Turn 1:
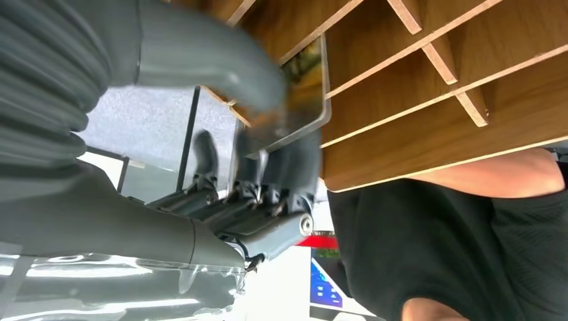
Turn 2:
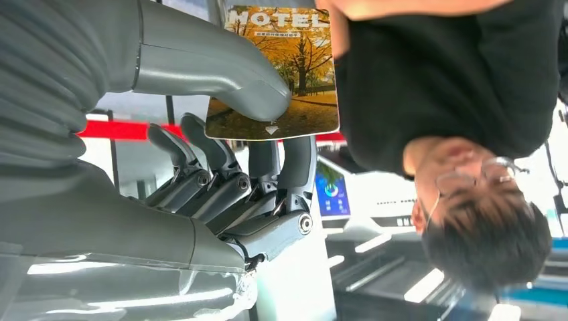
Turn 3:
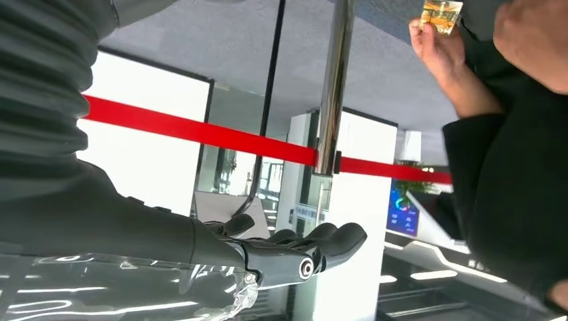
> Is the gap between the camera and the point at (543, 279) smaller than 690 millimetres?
yes
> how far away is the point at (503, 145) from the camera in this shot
492 millimetres
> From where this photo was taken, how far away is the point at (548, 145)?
436 millimetres
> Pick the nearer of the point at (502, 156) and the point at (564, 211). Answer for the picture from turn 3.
the point at (564, 211)
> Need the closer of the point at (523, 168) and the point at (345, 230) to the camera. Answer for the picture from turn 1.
the point at (523, 168)
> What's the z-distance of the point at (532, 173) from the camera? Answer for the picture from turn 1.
380 millimetres
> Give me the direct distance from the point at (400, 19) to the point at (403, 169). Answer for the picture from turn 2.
294 millimetres
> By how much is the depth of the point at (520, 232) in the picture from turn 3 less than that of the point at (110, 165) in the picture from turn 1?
2144 millimetres
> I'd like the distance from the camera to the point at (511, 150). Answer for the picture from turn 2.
471 millimetres
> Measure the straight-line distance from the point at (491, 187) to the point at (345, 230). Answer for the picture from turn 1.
361 millimetres
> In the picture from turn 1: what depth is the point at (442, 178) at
410 millimetres
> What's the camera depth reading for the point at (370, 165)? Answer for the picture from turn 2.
647 millimetres
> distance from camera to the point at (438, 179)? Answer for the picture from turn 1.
413 millimetres
